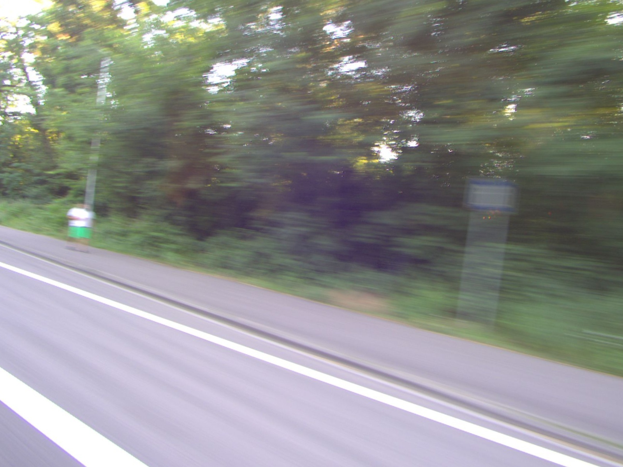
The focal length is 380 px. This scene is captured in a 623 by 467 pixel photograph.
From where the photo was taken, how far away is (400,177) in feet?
31.6

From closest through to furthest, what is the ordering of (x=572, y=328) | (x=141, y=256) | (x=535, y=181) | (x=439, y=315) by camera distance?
(x=572, y=328) → (x=535, y=181) → (x=439, y=315) → (x=141, y=256)

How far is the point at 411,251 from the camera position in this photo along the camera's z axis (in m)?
9.41

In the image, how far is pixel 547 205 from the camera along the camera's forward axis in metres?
7.91

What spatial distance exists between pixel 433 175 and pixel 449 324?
4011 millimetres

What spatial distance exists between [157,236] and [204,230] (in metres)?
2.46

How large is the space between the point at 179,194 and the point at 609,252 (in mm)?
13849

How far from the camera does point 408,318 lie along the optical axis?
8.41 meters

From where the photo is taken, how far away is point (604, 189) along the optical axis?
7763 millimetres

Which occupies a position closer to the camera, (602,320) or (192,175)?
(602,320)

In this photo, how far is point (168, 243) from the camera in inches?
595

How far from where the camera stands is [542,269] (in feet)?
27.1

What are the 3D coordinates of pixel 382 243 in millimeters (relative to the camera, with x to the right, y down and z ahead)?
(1963, 275, 10645)

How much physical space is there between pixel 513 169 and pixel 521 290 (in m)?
2.43

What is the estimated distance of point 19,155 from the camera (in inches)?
1466

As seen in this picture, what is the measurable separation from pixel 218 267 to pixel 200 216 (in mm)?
3289

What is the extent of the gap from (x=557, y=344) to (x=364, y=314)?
3.61 metres

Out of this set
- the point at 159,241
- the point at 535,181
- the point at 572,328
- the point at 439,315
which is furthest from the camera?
the point at 159,241

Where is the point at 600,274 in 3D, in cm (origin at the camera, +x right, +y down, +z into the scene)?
(573, 79, 752)

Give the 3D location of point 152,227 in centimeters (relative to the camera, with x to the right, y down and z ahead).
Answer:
(-667, -22, 1628)

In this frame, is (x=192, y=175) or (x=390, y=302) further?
(x=192, y=175)

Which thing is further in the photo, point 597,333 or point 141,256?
point 141,256

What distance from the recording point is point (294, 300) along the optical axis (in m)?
9.11
